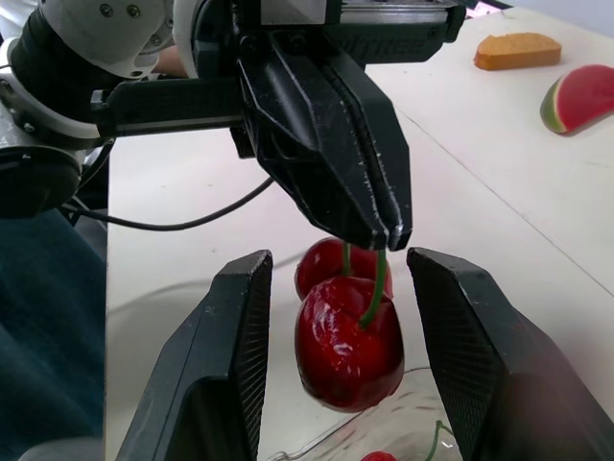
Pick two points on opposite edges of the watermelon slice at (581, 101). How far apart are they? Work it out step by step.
Real size ≈ 6.6 cm
Edges: (567, 74), (593, 123)
Size in the image = √((593 - 567)² + (123 - 74)²) = 55 px
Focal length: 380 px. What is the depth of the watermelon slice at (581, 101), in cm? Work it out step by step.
Depth = focal length × real size / size in the image = 380 × 6.6 / 55 = 45.6 cm
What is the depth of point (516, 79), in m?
0.528
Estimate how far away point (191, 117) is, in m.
0.115
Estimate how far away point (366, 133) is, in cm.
7.2
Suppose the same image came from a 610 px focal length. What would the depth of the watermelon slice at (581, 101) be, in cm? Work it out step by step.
Depth = focal length × real size / size in the image = 610 × 6.6 / 55 = 73.2 cm
